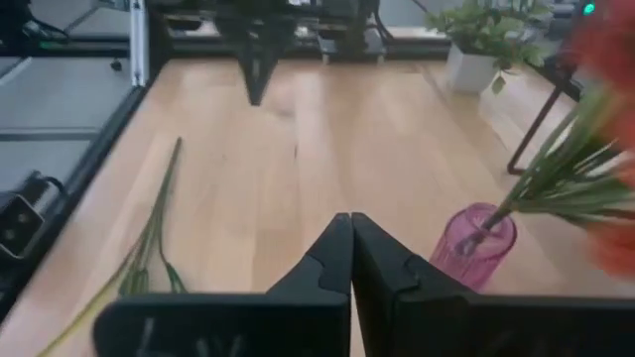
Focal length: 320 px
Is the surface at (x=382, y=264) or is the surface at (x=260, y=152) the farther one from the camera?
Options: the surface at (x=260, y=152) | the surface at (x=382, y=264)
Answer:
the surface at (x=260, y=152)
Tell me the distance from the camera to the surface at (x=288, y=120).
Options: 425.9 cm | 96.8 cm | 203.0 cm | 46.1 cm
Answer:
46.1 cm
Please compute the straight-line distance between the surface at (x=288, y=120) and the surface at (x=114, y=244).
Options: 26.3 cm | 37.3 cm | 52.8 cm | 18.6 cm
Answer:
26.3 cm
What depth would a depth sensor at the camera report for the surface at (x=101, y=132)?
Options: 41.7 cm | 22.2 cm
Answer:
41.7 cm
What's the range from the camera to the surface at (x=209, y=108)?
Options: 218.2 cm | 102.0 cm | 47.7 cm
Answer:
47.7 cm
